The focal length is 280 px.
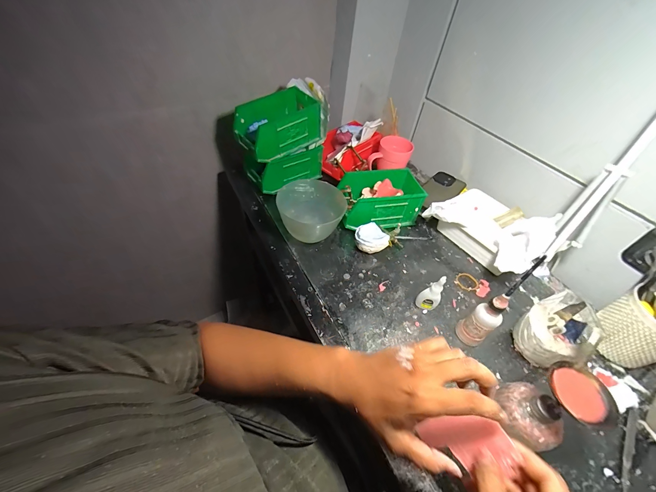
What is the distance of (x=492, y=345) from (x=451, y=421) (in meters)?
0.198

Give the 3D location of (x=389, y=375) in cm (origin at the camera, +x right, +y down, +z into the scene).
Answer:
(6.4, 13.4, 29.0)

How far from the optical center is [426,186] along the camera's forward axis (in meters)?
0.678

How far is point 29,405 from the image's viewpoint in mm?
186

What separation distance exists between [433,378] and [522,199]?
1.742 ft

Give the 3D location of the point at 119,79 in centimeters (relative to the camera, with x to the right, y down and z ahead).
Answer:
(-37.1, -29.6, 49.7)

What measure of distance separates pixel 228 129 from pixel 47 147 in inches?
14.52

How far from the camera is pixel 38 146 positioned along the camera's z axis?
58.2cm

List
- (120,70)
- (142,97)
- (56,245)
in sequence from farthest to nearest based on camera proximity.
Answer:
(56,245), (142,97), (120,70)

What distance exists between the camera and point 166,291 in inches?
34.63

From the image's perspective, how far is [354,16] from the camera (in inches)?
24.36

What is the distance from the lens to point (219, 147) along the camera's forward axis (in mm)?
726

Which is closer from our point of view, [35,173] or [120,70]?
[120,70]

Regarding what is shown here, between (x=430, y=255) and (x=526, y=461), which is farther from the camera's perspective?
(x=430, y=255)

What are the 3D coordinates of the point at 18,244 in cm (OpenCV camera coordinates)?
(-77.0, -0.4, 69.6)

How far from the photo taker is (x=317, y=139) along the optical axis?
2.054 feet

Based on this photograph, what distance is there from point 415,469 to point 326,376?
0.546 ft

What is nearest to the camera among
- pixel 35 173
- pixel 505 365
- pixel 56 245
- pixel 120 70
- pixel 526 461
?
pixel 526 461

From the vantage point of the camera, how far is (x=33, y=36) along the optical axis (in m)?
0.408

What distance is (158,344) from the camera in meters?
0.320

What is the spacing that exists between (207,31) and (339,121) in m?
0.397

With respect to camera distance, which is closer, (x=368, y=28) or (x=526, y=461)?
(x=526, y=461)

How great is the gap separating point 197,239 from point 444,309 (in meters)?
0.713
